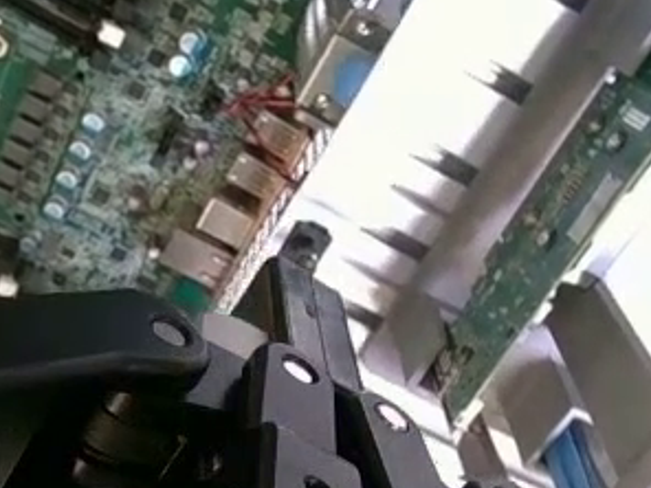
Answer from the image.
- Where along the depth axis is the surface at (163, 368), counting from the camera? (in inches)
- approx. 4.0 inches
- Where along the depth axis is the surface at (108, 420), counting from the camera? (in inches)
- approx. 4.0 inches
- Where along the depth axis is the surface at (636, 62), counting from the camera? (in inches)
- approx. 12.4 inches
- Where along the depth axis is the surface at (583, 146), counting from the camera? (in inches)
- approx. 13.2 inches
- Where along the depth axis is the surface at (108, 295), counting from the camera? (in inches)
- approx. 4.3 inches
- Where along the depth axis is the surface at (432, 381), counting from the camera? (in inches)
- approx. 14.3 inches
